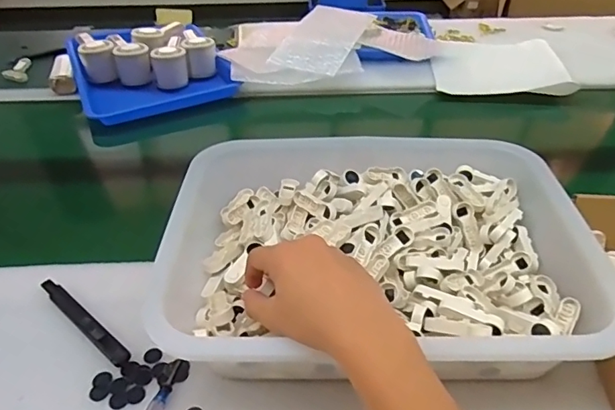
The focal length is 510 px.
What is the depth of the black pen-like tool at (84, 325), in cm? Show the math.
Edge pixels: (44, 280), (126, 363)
Actual size across the view ~ 10.4 cm
Apparent size = sqrt((126 - 44)**2 + (363 - 280)**2) = 117 px
Depth = focal length * actual size / apparent size = 510 * 10.4 / 117 = 45.3 cm
